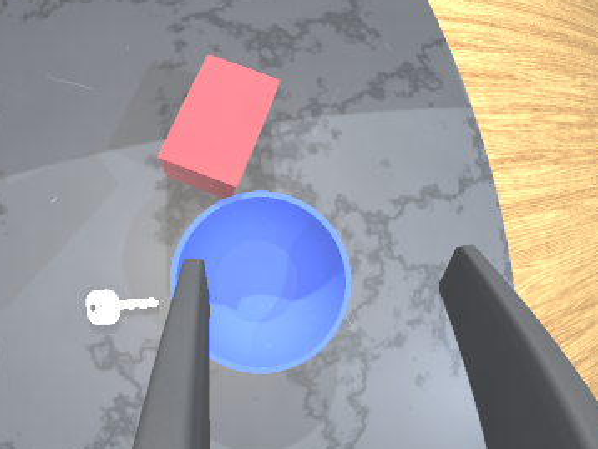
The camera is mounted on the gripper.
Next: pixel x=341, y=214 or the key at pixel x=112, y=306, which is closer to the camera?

key at pixel x=112, y=306

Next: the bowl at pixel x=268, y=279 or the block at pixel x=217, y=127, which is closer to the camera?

block

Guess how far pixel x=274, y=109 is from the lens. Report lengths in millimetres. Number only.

234

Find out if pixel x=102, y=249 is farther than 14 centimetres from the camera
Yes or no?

Yes.

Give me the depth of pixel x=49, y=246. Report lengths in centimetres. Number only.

19.1

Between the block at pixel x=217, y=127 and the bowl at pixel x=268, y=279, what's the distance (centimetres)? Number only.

8.9

